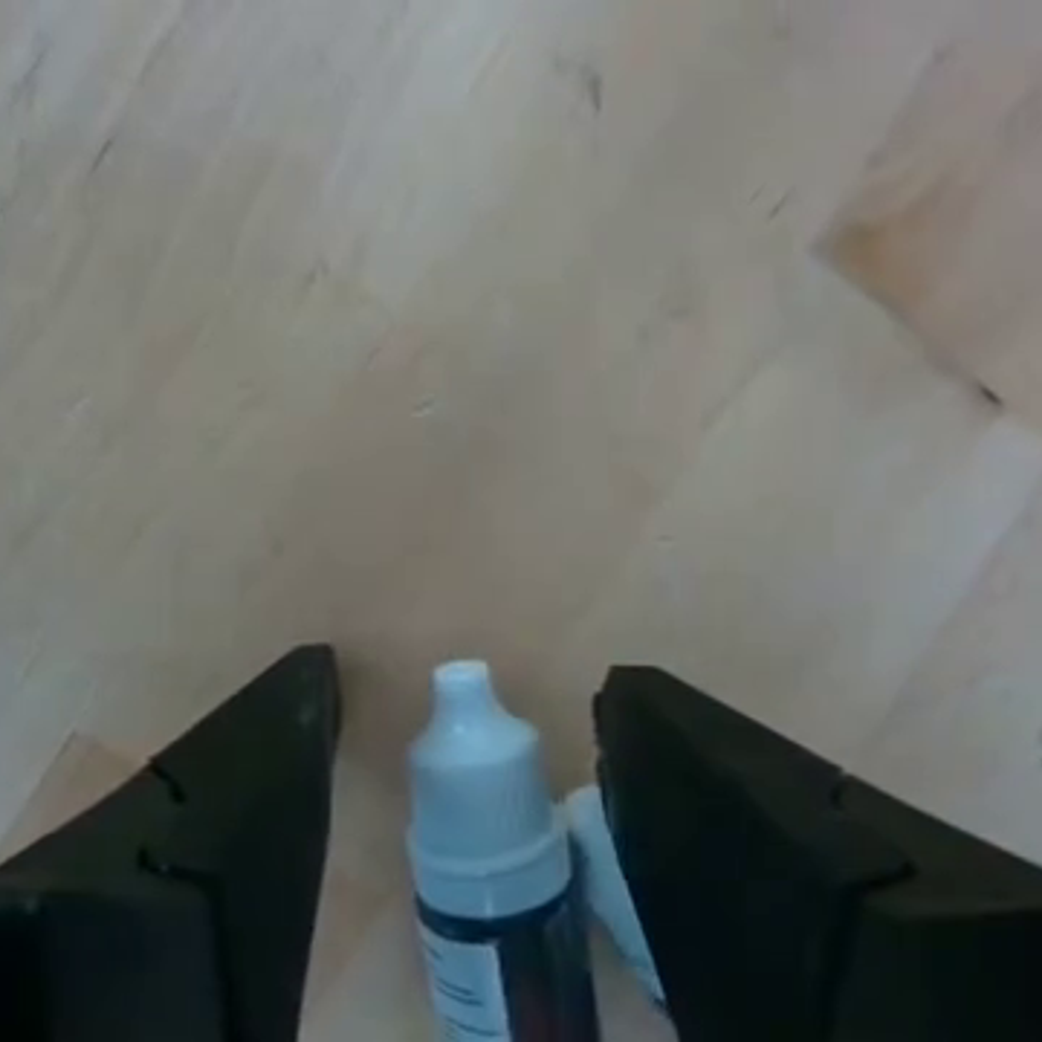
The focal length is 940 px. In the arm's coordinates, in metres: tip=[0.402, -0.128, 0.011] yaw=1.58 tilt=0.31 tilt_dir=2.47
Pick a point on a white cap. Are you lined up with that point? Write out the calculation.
White cap: at (487, 849)
Going straight down, the gripper lands at: (470, 693)
Gap right in the image ≈ -0.002 m
Gap up in the image ≈ -0.014 m
Image right, in the arm's axes = (cos(yaw), sin(yaw)) = (cos(1.58), sin(1.58)) = (-0.009, 1.000)
Image up, in the arm's axes = (-sin(yaw), cos(yaw)) = (-1.000, -0.009)
Move = gap right * image right + gap up * image up = -0.002 * (-0.009, 1.000) + (-0.014) * (-1.000, -0.009) = (0.014, -0.002) m
New position = tip + move = (0.402, -0.128) + (0.014, -0.002) = (0.416, -0.130) m
Distance to move = sqrt(0.014^2 + (-0.002)^2) = 0.014 m
Lined up (within 0.02 m)? 0.014 < 0.02, so yes
